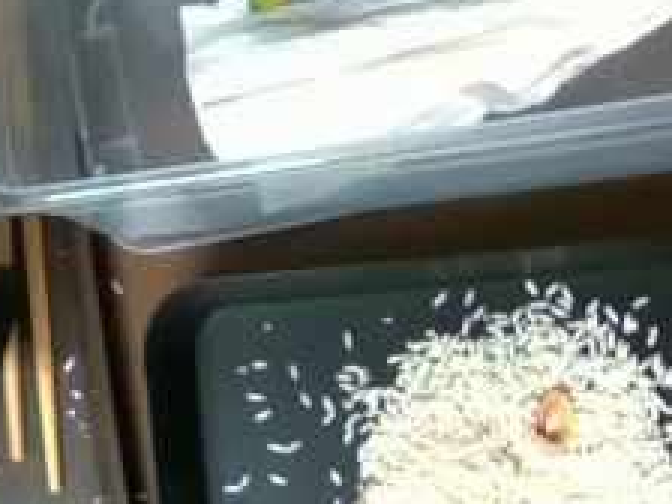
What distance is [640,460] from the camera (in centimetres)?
35.6

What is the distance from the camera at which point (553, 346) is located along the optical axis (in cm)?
36.0

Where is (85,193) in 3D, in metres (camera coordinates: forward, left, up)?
(0.264, 0.069, 0.016)

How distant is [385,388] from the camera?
0.363 metres

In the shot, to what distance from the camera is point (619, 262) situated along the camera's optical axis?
0.361 metres

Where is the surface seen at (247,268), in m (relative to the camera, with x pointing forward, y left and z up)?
(0.368, 0.034, -0.006)

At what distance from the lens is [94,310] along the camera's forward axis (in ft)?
1.209

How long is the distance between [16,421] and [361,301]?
0.141 meters

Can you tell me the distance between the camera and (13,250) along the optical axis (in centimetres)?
37.3

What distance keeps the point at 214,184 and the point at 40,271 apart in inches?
4.90

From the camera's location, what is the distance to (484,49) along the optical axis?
1.103 feet

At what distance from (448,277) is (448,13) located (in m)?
0.091

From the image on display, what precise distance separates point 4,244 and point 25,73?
0.094 metres

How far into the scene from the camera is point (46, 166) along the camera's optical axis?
0.308 meters

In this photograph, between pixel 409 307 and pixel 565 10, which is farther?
pixel 409 307

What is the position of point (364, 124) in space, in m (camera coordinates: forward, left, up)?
(0.336, -0.008, 0.042)

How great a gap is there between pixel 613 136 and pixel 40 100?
0.571 ft

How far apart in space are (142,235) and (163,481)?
0.307 ft

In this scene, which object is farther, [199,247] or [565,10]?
[199,247]

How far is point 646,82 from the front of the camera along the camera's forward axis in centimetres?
35.7
